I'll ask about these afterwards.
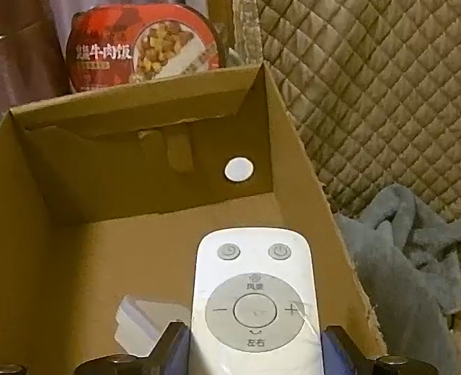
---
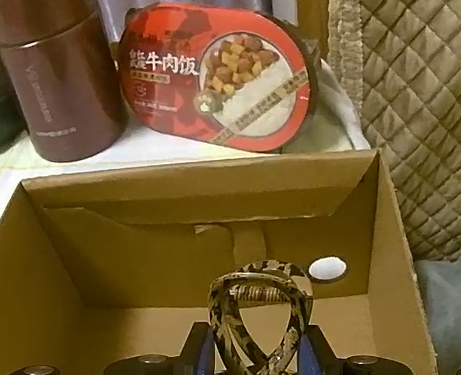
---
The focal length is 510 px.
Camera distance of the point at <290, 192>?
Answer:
28 cm
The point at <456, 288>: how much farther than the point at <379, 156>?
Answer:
28 cm
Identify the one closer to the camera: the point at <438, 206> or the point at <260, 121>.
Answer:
The point at <260, 121>
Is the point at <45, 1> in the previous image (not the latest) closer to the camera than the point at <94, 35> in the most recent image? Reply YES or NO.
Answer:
NO
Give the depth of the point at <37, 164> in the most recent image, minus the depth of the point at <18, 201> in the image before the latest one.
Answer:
14 cm
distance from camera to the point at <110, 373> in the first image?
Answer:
9 cm
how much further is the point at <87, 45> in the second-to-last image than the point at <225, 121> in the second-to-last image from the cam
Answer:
19 cm
